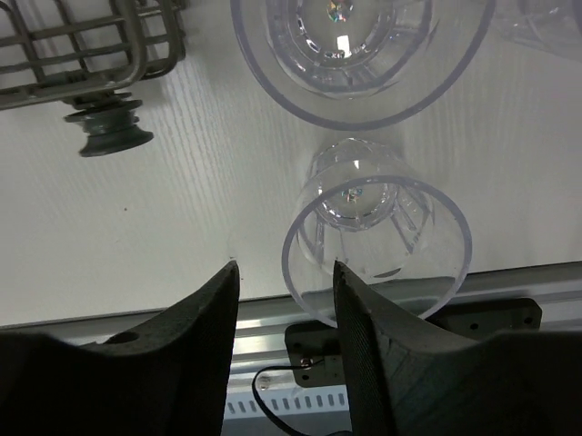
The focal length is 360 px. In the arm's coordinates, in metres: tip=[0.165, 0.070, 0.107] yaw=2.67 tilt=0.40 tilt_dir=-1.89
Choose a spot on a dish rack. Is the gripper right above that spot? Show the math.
Dish rack: at (51, 63)
Going straight down, the gripper lands at: (294, 183)
Error right in the picture ≈ -0.139 m
Error up in the picture ≈ 0.075 m
Picture right, in the arm's axes = (cos(yaw), sin(yaw)) = (cos(2.67), sin(2.67)) = (-0.891, 0.454)
Picture up, in the arm's axes = (-sin(yaw), cos(yaw)) = (-0.454, -0.891)
Move = error right × picture right + error up × picture up = -0.139 × (-0.891, 0.454) + 0.075 × (-0.454, -0.891) = (0.090, -0.130) m
Goal = tip + move = (0.165, 0.070) + (0.090, -0.130) = (0.255, -0.060) m
Length of the move = √(0.090² + (-0.130)²) = 0.158 m
Lined up (within 0.02 m)? 0.158 ≥ 0.02, so no
